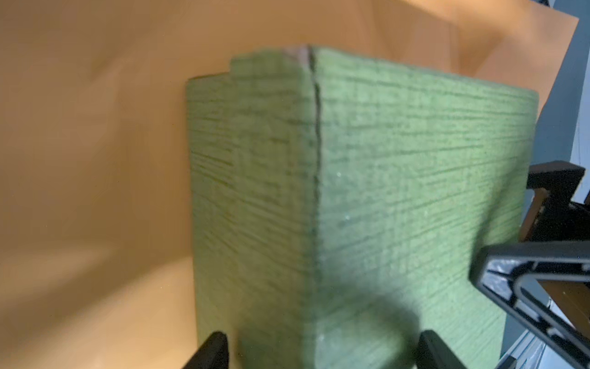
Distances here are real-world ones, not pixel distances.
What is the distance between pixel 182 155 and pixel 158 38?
0.123ft

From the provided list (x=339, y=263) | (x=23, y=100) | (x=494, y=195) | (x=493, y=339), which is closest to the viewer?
(x=339, y=263)

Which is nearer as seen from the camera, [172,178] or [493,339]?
[172,178]

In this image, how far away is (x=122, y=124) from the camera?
105mm

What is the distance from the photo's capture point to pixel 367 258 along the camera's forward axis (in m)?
0.071

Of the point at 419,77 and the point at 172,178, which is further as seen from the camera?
the point at 172,178

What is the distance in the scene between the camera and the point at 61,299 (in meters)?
0.105

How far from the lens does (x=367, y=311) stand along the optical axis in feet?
0.244

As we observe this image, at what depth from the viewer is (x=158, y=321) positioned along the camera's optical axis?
0.124 m

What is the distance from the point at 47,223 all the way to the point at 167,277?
0.041m

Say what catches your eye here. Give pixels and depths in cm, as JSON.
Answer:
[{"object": "box", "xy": [362, 197], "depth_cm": 6.7}, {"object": "paper", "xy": [28, 150], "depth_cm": 9.4}]

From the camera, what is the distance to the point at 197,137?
0.104m

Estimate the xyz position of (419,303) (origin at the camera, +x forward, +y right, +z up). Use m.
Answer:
(0.090, 0.037, -0.033)

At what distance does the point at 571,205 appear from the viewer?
0.161 meters

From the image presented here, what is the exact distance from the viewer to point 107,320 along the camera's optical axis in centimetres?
11.4

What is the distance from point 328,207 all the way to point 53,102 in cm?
8.7

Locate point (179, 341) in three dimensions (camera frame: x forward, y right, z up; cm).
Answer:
(13.0, -4.6, -5.9)

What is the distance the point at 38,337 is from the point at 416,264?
11.6 centimetres
